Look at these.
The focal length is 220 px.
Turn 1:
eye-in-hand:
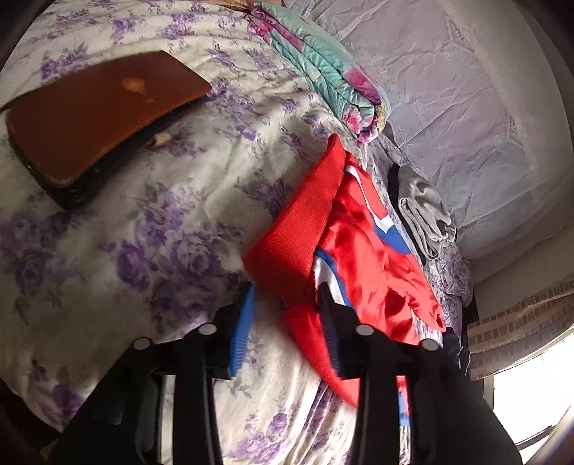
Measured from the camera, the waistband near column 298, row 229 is 5.6 in away.
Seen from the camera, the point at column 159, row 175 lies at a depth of 4.1 in.
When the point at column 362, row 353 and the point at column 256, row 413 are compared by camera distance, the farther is the point at column 256, row 413.
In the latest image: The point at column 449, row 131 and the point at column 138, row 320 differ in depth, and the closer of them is the point at column 138, row 320.
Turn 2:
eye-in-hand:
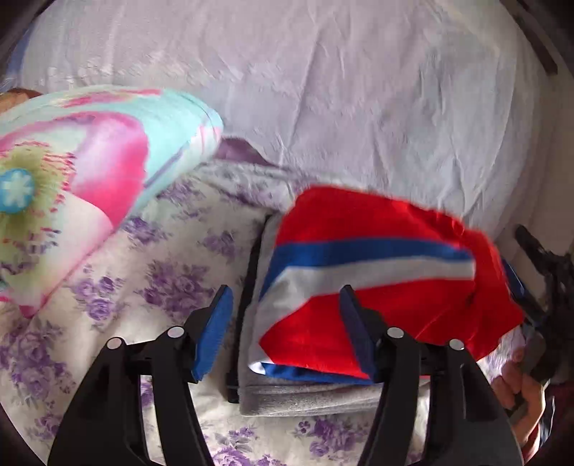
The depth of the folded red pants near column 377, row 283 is 5.5 in.
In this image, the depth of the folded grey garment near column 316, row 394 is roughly 4.4 in.
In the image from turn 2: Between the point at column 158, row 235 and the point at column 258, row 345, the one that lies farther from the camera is the point at column 158, row 235.
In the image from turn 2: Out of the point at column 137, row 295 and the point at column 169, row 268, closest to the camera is the point at column 137, row 295.
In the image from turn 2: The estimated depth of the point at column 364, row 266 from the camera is 5.8 in.
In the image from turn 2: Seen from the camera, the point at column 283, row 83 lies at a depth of 13.7 in.
